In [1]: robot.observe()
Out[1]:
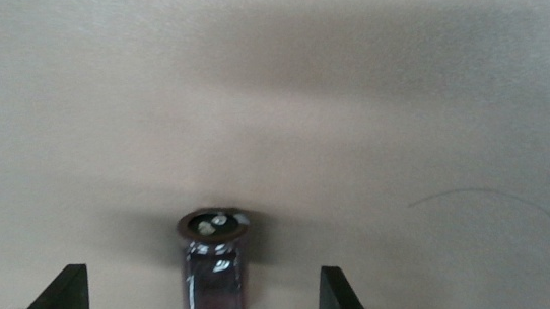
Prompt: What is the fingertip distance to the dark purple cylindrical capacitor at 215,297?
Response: 0.9 cm

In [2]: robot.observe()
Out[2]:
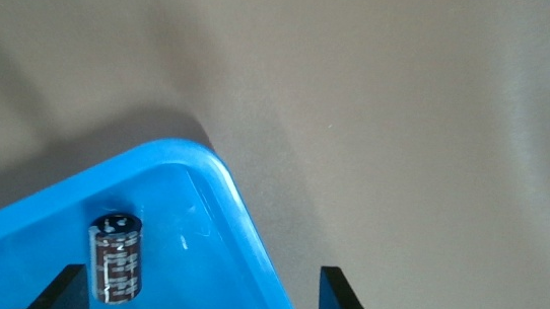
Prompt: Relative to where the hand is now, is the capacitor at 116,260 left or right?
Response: left

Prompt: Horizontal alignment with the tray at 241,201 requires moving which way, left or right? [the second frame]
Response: right

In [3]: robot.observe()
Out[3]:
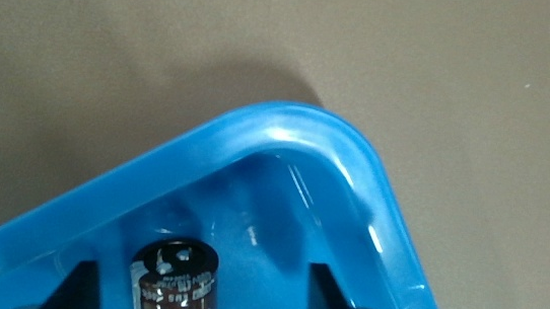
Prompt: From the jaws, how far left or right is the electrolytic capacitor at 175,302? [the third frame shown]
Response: left: 0.6 cm

